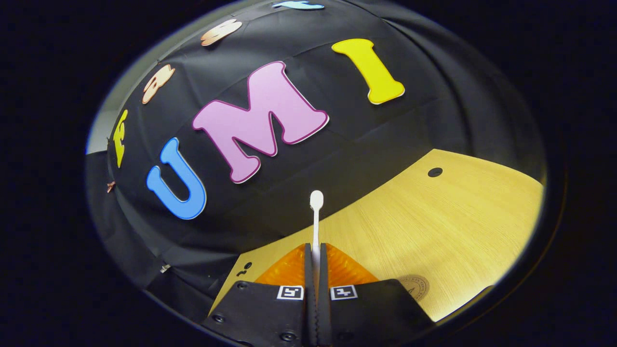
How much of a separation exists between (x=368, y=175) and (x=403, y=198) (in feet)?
0.540

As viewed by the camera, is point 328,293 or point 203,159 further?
point 203,159

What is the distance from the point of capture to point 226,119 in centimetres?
39.6

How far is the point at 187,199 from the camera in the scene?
18.02 inches

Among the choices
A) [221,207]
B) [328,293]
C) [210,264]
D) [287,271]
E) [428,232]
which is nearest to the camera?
[328,293]

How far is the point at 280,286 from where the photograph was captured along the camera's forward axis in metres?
0.068

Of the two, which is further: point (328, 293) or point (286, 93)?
point (286, 93)

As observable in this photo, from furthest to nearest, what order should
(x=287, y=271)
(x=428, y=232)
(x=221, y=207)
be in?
(x=221, y=207), (x=428, y=232), (x=287, y=271)

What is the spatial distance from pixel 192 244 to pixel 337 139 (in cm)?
89.9

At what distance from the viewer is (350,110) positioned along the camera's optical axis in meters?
0.429

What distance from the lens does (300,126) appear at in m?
0.437

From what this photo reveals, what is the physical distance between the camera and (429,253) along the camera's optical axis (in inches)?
7.93

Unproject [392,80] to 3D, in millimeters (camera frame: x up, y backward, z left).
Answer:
(388, -381, -292)

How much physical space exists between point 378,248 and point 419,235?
10.7 centimetres

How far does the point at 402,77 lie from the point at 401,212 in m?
0.543

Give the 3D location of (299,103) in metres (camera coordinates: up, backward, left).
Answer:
(0.246, -0.406, 0.031)

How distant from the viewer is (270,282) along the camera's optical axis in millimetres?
76

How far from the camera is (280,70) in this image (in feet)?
1.160

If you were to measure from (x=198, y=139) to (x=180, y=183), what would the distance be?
21.5 cm

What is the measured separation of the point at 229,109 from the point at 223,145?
0.134 meters

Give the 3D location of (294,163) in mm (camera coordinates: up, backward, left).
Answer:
(52, -485, 48)

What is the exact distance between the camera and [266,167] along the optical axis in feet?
1.575

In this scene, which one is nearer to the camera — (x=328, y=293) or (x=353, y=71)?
(x=328, y=293)
